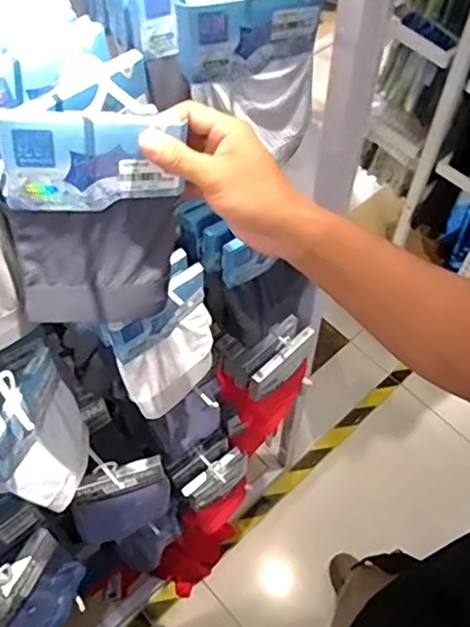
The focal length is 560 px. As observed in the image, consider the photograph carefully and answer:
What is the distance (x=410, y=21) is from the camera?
1.49 metres

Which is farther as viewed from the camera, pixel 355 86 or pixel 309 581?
pixel 309 581

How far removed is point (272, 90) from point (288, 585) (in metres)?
1.36

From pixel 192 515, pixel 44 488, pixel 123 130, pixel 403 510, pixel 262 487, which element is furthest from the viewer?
pixel 262 487

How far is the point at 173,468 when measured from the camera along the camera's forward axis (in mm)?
1113

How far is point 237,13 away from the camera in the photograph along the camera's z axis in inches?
18.97

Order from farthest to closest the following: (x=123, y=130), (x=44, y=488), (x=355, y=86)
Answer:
1. (x=44, y=488)
2. (x=355, y=86)
3. (x=123, y=130)

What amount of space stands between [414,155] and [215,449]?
1.16 m

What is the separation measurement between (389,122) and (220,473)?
49.18 inches

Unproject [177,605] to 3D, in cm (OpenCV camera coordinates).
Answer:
(-15.0, 77.4, 146.7)

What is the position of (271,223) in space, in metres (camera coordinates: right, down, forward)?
(0.028, -0.066, 0.413)

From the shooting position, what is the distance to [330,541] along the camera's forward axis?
153.0cm

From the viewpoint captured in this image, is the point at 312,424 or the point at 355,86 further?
the point at 312,424

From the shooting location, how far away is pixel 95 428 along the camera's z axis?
34.42 inches

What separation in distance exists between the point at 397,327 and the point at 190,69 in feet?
0.97

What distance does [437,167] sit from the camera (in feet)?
5.26

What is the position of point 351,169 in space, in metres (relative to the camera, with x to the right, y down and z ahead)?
(0.424, -0.517, 2.007)

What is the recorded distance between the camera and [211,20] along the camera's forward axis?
18.90 inches

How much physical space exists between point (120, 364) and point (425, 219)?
1.43 m

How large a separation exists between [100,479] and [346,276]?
51.2cm

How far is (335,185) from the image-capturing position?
68.1 cm

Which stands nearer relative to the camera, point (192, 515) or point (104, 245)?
point (104, 245)

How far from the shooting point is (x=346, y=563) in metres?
1.50
